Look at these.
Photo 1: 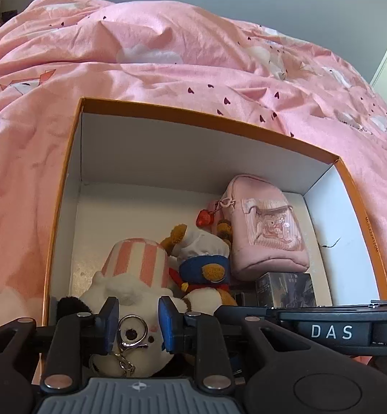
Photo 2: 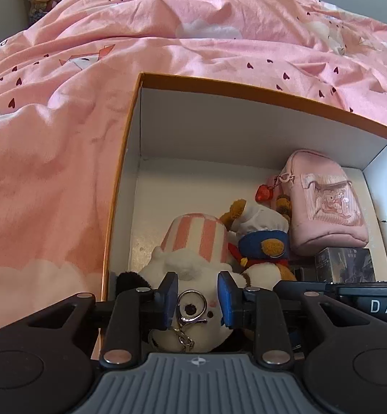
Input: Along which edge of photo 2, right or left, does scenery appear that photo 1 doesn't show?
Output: left
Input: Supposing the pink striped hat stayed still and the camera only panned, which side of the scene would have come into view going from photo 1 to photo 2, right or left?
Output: left
